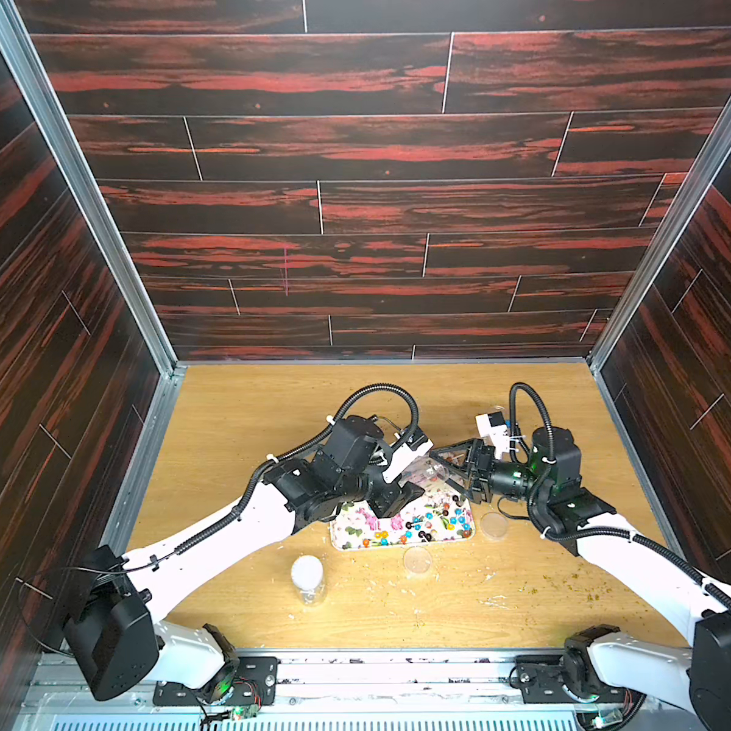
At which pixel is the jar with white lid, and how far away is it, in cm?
(307, 571), 76.2 cm
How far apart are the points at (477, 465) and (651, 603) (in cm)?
27.4
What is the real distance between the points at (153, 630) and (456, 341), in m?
0.968
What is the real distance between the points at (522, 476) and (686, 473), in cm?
47.9
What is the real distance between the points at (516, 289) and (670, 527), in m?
0.629
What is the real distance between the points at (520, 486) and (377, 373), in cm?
59.0
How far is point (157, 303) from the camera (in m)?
1.108
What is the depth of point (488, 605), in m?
0.834
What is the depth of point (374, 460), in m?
0.699
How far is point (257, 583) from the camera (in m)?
0.859
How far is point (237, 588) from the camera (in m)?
0.854
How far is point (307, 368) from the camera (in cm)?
121.1
